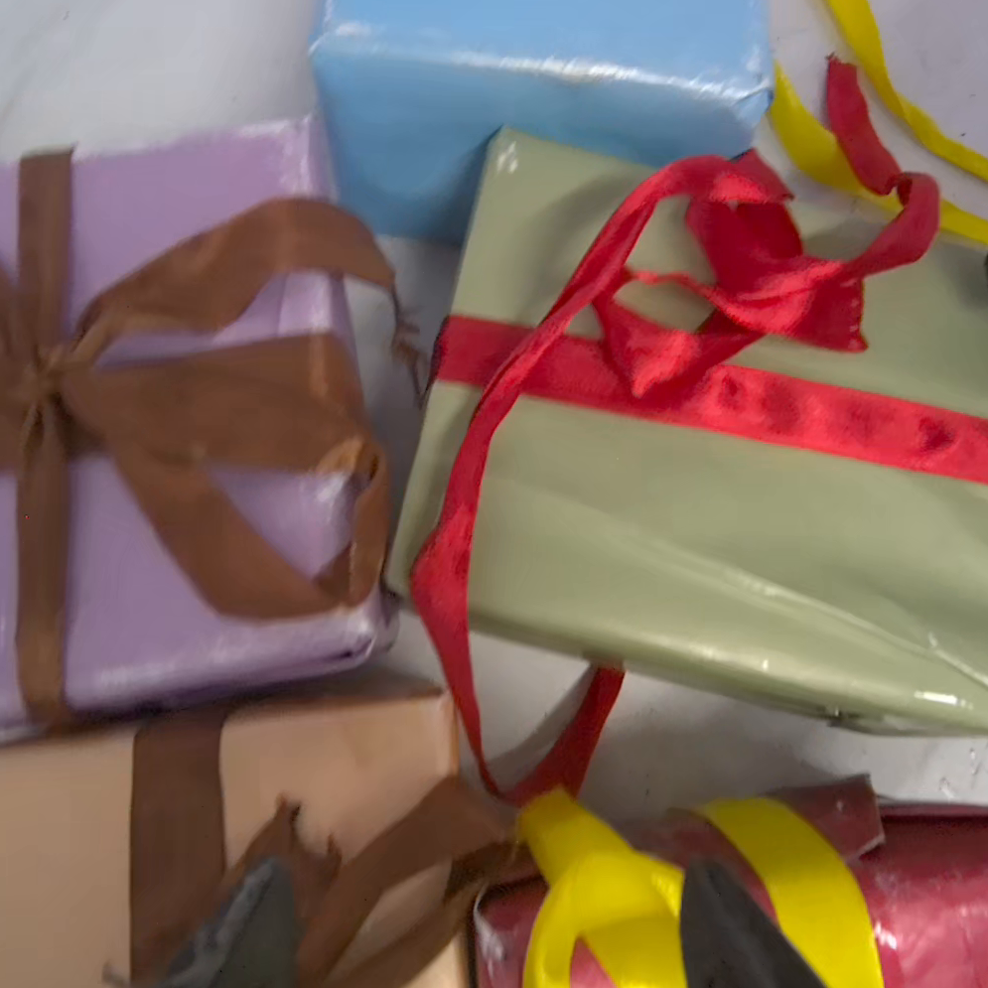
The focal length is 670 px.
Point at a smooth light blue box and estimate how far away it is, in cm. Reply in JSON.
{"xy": [590, 41], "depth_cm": 18.6}
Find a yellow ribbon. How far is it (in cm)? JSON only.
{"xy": [802, 132], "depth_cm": 26.8}
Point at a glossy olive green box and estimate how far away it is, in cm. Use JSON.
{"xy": [795, 579], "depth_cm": 16.6}
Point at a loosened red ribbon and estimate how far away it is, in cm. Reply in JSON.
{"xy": [649, 371], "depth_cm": 17.3}
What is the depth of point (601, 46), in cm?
18.6
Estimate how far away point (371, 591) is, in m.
0.15
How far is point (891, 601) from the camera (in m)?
0.17
